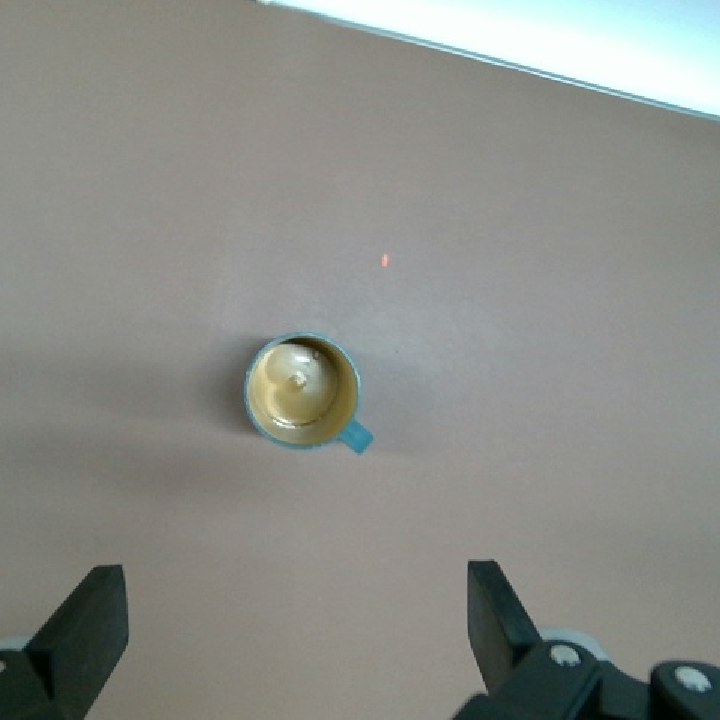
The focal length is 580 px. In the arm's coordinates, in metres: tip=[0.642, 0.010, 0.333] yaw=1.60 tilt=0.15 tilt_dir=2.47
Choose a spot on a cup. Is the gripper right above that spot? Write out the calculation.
Cup: at (303, 390)
Where the gripper would land: (282, 433)
Gap right in the picture ≈ 0.019 m
Gap up in the picture ≈ 0.034 m
Picture right, in the arm's axes = (cos(yaw), sin(yaw)) = (cos(1.60), sin(1.60)) = (-0.029, 1.000)
Picture up, in the arm's axes = (-sin(yaw), cos(yaw)) = (-1.000, -0.029)
Move = gap right × picture right + gap up × picture up = 0.019 × (-0.029, 1.000) + 0.034 × (-1.000, -0.029) = (-0.035, 0.018) m
New position = tip + move = (0.642, 0.010) + (-0.035, 0.018) = (0.607, 0.028) m
Length of the move = √((-0.035)² + 0.018²) = 0.039 m
Lined up (within 0.02 m)? 0.039 ≥ 0.02, so no
